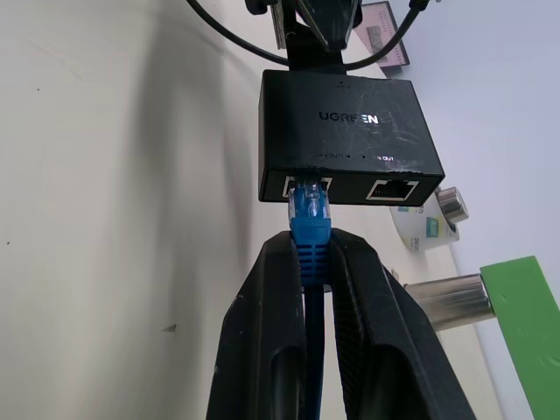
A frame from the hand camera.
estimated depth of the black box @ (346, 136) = 12.0 centimeters
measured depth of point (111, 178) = 15.3 centimeters
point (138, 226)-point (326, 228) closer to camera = Point (326, 228)
